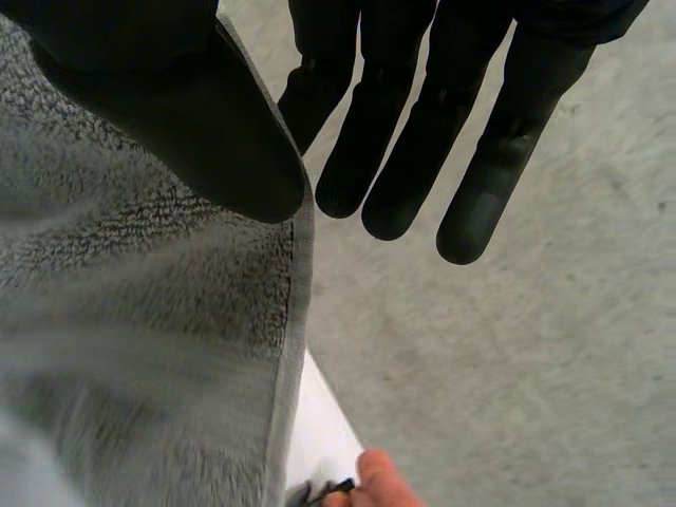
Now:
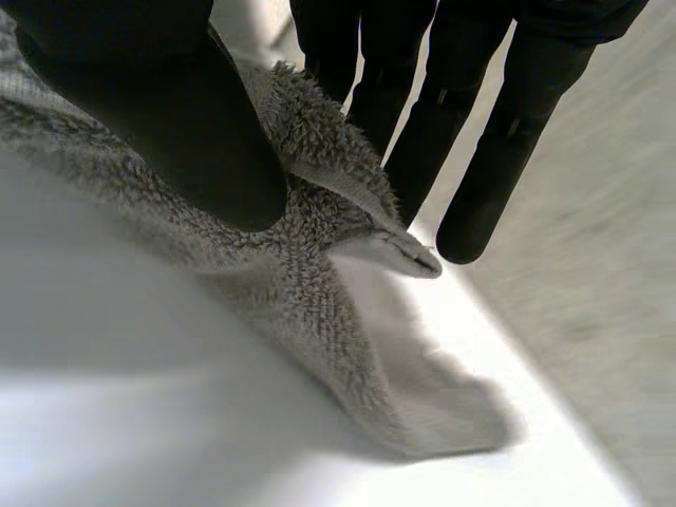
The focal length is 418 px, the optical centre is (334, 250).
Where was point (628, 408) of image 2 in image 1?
[330, 336]
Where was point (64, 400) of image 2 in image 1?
out of view
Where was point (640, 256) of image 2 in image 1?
[351, 248]
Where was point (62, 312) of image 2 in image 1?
out of view
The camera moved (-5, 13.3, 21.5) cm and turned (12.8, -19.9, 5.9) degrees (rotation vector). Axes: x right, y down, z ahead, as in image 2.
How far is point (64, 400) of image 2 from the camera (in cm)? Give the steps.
Same point in image 1: out of view, so can't triangulate
Estimated depth ≈ 14.3 cm
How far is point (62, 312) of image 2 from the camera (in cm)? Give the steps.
Same point in image 1: out of view, so can't triangulate
Estimated depth ≈ 16.5 cm
